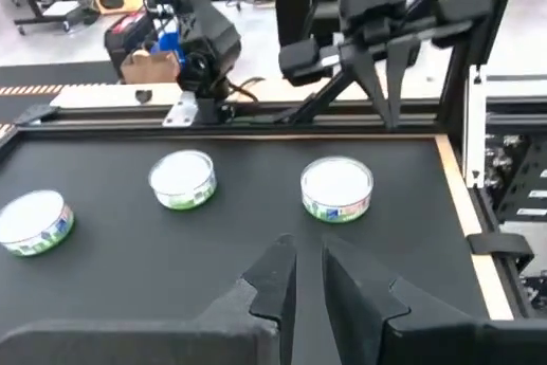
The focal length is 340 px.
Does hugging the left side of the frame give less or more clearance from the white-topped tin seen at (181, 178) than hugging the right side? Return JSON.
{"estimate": "less"}
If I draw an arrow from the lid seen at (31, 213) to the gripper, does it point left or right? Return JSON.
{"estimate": "right"}
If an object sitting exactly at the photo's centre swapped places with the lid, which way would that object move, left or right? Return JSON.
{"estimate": "left"}
